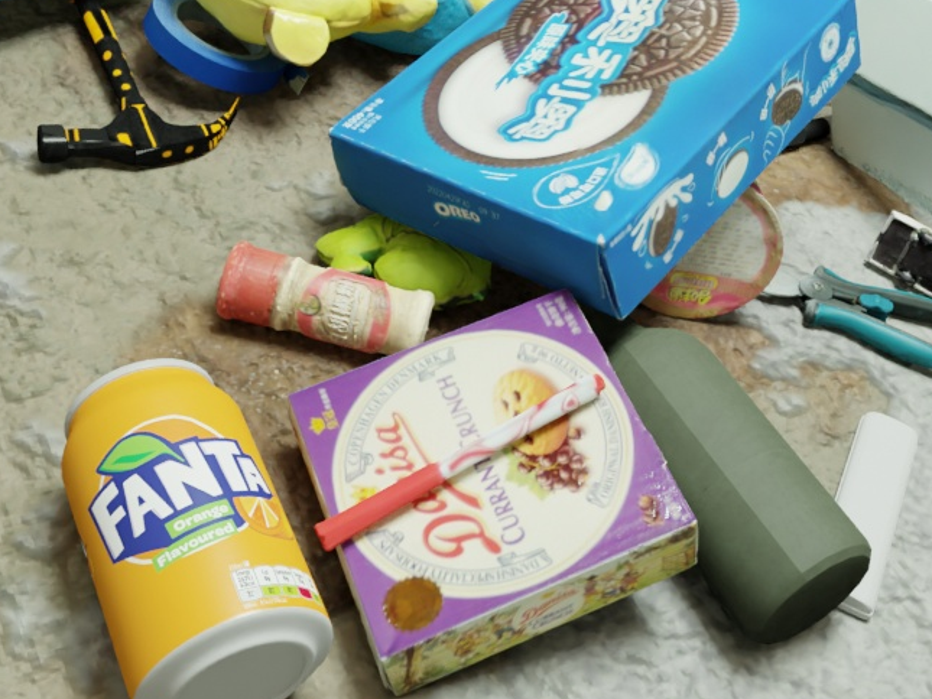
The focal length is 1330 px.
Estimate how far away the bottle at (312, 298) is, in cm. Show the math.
Edges: (220, 276), (427, 326)
True size across the view: about 11.1 cm
Apparent size = sqrt((427 - 220)^2 + (326 - 276)^2) = 213 px
Distance = focal length * true size / apparent size = 1330 * 11.1 / 213 = 69.3 cm
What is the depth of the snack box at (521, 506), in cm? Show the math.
Edges: (337, 556), (650, 434)
True size across the view: about 15.3 cm
Apparent size = sqrt((650 - 337)^2 + (556 - 434)^2) = 336 px
Distance = focal length * true size / apparent size = 1330 * 15.3 / 336 = 60.6 cm
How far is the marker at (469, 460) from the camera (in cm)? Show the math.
Edges: (318, 541), (603, 381)
True size across the view: about 14.2 cm
Apparent size = sqrt((603 - 318)^2 + (541 - 381)^2) = 327 px
Distance = focal length * true size / apparent size = 1330 * 14.2 / 327 = 57.8 cm
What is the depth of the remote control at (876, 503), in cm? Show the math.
Edges: (891, 416), (840, 610)
True size across the view: about 10.4 cm
Apparent size = sqrt((891 - 840)^2 + (610 - 416)^2) = 201 px
Distance = focal length * true size / apparent size = 1330 * 10.4 / 201 = 68.8 cm
